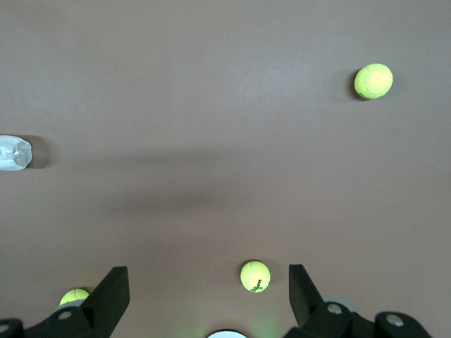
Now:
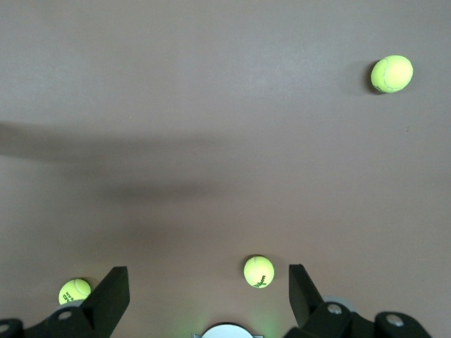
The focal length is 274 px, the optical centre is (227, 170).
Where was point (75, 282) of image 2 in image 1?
[75, 292]
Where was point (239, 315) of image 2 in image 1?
[237, 321]
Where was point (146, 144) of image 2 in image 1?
[142, 154]
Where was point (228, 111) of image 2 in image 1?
[220, 121]
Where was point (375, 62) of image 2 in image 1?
[357, 70]
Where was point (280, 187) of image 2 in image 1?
[273, 192]
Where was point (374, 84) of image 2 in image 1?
[357, 91]
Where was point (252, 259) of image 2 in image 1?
[248, 264]
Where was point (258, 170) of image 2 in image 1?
[251, 176]
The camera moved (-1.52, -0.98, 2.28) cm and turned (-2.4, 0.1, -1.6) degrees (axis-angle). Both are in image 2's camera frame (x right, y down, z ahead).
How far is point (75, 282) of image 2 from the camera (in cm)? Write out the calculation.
In image 1: (75, 292)
Lens distortion: small
Corrected for the turn = (75, 292) rotated by (2.4, -0.1, 1.6) degrees = (74, 274)
Parallax in y = 274 - 282 = -8 px, too small to triangulate
Depth by eye ≈ 64.8 cm
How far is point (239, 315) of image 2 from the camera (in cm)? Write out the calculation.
In image 1: (237, 321)
Lens distortion: small
Corrected for the turn = (237, 321) rotated by (2.4, -0.1, 1.6) degrees = (232, 307)
Parallax in y = 307 - 315 = -8 px, too small to triangulate
Depth by eye ≈ 69.2 cm
